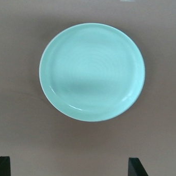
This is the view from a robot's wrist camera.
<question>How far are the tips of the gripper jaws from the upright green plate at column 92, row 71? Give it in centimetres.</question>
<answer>22.0</answer>
